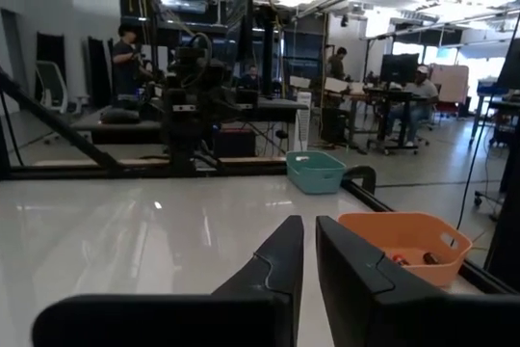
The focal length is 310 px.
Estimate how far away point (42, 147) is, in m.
3.333
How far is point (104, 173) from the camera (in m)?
0.683
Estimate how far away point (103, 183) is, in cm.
65.6
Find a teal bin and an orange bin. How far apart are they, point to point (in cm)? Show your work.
Teal bin: at (316, 172), depth ≈ 65.2 cm
Orange bin: at (410, 235), depth ≈ 45.7 cm
Offset across the image ≈ 14.9 cm
Depth offset = 65.2 - 45.7 = 19.5 cm
Total distance = √(offset across the image² + depth offset²) = √(14.9² + 19.5²) = 24.5 cm
